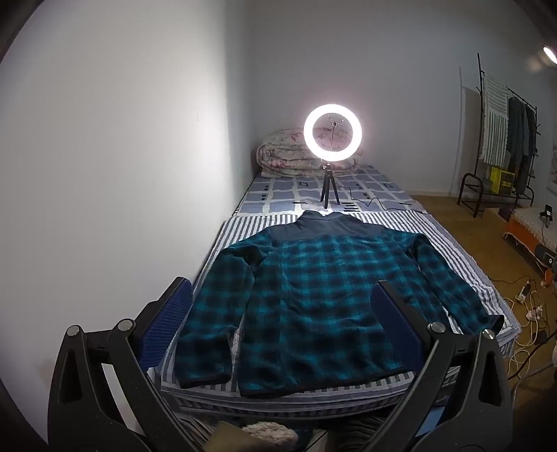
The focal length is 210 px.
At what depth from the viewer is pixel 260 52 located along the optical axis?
4.732ft

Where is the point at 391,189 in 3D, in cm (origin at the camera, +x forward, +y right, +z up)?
(128.7, 75.7, 21.9)

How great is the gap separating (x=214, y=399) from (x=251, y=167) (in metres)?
1.382

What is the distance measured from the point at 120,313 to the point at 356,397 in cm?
44.5

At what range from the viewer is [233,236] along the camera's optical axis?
0.804 metres

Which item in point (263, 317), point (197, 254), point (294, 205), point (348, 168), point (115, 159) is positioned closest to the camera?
point (115, 159)

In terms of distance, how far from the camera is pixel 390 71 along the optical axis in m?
1.479

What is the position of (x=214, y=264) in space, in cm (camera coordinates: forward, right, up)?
(58.4, -18.1, -11.9)

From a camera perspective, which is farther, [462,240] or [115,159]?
[462,240]

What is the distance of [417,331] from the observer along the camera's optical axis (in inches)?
2.54

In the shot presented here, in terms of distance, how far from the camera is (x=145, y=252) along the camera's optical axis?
379mm

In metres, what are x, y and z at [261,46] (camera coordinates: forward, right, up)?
(1.412, -0.146, 1.540)

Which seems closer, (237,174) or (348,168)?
(237,174)

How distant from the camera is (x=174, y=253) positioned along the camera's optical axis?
19.63 inches

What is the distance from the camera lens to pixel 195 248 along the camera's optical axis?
621 millimetres

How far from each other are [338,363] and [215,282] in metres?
0.367

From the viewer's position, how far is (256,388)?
11.81 inches

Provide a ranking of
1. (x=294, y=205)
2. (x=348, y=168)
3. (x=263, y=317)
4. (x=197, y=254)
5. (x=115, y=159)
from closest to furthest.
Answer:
(x=115, y=159) < (x=263, y=317) < (x=197, y=254) < (x=294, y=205) < (x=348, y=168)

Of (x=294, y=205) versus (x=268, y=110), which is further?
(x=268, y=110)

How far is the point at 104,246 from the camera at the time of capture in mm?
262

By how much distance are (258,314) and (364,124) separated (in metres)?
1.896

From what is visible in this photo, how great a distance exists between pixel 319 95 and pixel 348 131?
1.009 meters

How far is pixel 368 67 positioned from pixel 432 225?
1.614 m
